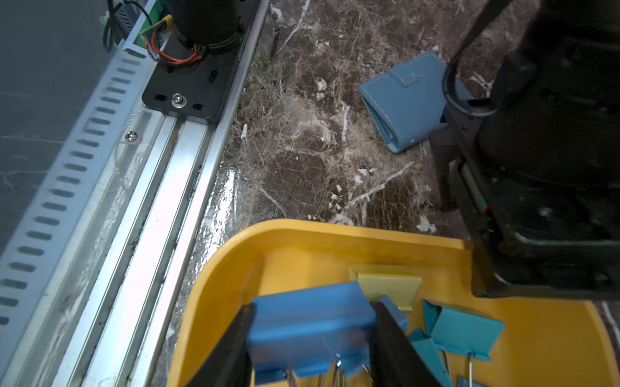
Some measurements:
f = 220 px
Say the depth of pixel (232, 87). Answer: 0.227 m
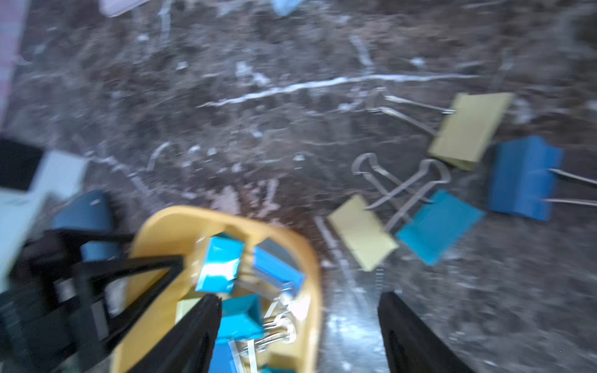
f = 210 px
Say the depth of pixel (62, 165). Answer: 0.310 m
